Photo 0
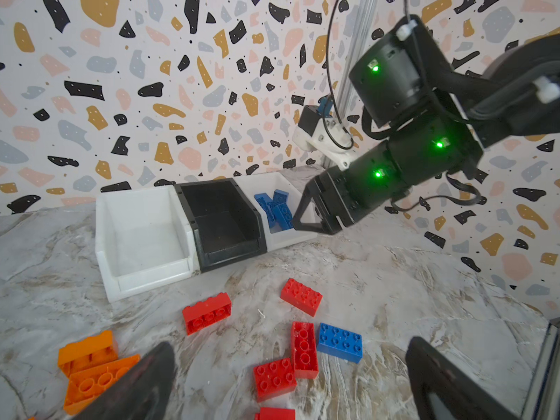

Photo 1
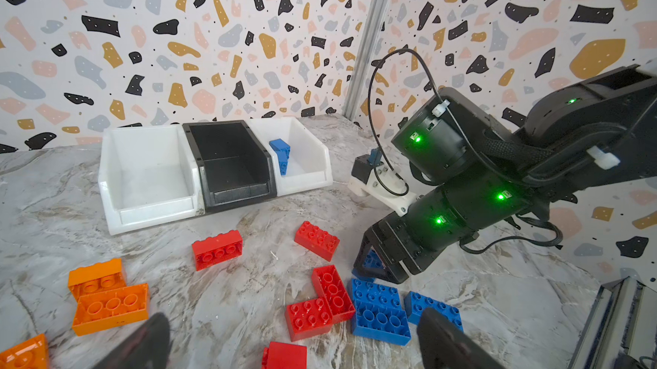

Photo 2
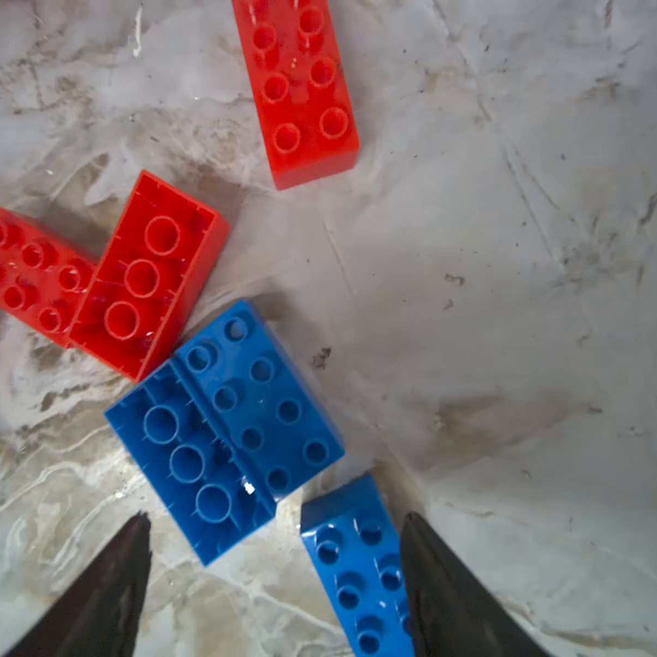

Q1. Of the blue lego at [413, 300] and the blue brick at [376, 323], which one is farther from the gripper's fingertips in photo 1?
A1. blue lego

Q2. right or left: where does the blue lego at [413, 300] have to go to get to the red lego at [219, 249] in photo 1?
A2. left

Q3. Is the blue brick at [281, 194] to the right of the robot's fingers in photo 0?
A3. No

